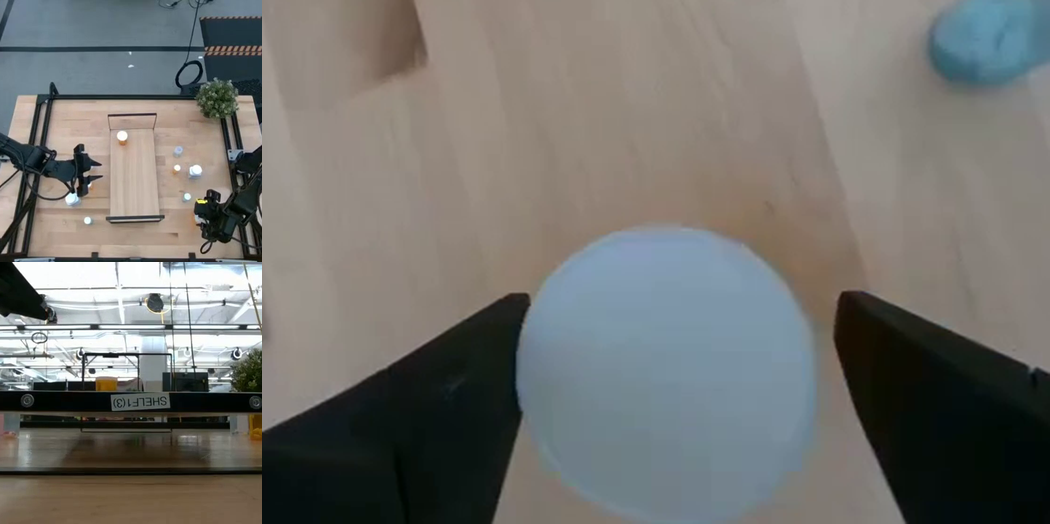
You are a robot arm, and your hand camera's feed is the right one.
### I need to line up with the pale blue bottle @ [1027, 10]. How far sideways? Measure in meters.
right 0.059 meters

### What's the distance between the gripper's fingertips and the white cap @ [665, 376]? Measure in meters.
0.020 meters

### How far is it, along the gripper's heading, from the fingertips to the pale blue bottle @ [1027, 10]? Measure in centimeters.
1.4 centimeters

